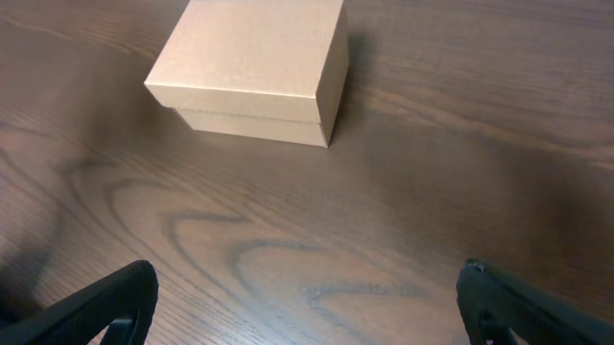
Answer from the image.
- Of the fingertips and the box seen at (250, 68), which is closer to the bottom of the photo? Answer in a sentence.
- The fingertips are closer to the bottom edge than the box seen at (250, 68).
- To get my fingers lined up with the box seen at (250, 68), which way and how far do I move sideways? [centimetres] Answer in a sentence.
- The lateral offset of the box from the gripper fingertips is 5 cm to the left.
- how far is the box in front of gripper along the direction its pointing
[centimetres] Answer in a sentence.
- The remaining forward travel before the fingers are even with the box is 25 cm.
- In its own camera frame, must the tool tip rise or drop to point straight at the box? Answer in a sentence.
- To be aimed dead at the box, I should move in my camera view up.
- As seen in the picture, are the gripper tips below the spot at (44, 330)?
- No.
